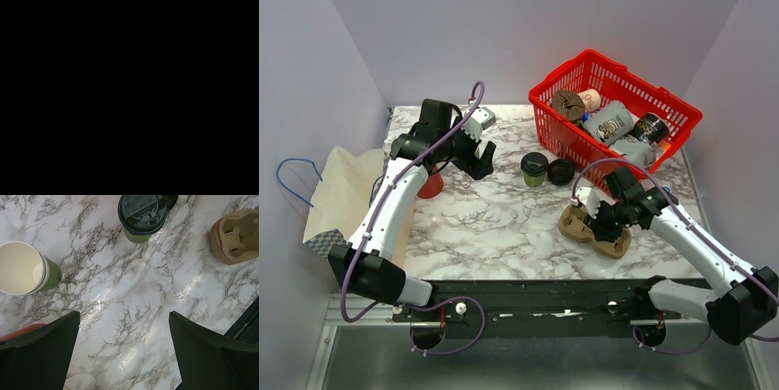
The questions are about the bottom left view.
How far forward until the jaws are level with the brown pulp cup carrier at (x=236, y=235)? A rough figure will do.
Approx. 26 cm
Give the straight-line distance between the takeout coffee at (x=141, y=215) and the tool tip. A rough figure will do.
Approx. 20 cm
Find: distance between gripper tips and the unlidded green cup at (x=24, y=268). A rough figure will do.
Approx. 28 cm
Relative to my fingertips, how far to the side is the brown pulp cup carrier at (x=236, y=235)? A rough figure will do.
26 cm right
